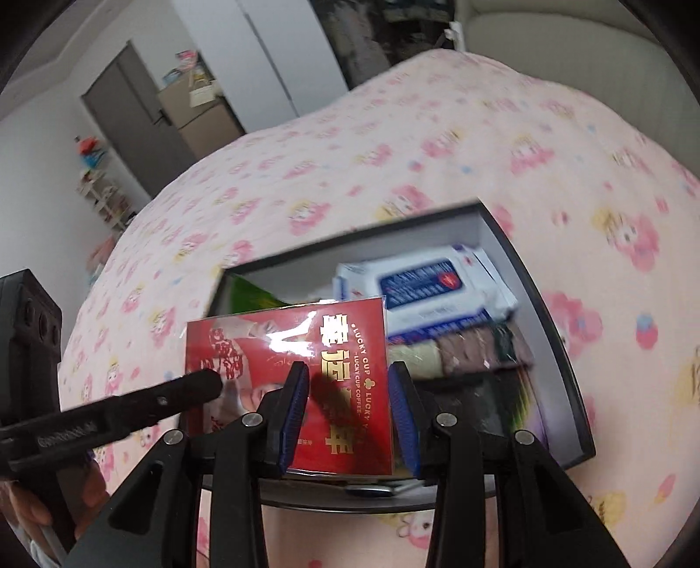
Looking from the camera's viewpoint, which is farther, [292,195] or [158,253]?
[158,253]

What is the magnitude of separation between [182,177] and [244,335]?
136.0 cm

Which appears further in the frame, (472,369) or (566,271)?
(566,271)

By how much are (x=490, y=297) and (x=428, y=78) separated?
2.831ft

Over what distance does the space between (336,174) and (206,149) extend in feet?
6.04

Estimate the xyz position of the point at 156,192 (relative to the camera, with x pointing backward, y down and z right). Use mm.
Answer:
(-2255, -1173, -2080)

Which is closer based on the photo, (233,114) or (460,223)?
(460,223)

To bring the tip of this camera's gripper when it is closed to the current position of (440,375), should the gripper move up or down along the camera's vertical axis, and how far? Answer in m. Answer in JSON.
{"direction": "down", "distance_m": 0.021}

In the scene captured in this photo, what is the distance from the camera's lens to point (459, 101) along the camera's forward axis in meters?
0.46

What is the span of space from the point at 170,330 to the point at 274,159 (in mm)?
572

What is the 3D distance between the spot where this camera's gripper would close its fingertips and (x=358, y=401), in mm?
16

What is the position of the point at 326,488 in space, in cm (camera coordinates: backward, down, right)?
(-14.7, 12.5, -1.3)

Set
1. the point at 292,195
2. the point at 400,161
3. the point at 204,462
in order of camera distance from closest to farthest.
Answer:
the point at 204,462
the point at 400,161
the point at 292,195

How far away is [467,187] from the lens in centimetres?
35.4

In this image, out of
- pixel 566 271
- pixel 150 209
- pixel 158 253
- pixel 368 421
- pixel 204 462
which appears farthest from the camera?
pixel 150 209

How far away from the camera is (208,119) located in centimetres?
147.2

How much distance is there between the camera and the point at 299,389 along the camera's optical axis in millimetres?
98

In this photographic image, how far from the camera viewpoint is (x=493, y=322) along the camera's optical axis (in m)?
0.20

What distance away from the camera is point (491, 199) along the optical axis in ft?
1.04

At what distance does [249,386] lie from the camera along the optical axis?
0.457 ft

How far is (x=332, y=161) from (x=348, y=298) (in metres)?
0.46

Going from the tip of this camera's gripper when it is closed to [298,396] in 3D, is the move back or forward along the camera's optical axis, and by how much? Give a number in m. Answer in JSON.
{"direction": "back", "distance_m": 0.035}

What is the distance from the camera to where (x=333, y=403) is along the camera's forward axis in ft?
0.40

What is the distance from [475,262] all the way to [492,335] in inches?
3.05

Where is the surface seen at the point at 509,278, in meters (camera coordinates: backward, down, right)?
(-0.203, -0.018, 0.141)

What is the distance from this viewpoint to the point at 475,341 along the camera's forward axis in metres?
0.19

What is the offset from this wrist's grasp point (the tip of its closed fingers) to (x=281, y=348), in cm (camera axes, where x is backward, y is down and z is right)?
(-1.0, -1.0, -3.6)
